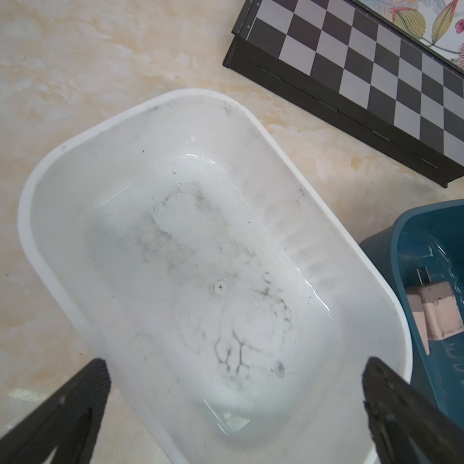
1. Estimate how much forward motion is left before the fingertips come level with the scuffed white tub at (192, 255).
4.7 inches.
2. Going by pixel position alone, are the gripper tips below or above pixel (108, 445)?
Above.
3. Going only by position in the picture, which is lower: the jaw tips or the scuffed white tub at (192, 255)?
The jaw tips.
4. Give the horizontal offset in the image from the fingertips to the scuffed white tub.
1.5 inches to the left.
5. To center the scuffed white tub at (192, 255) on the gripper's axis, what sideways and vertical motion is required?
1.5 inches to the left, 1.2 inches down.
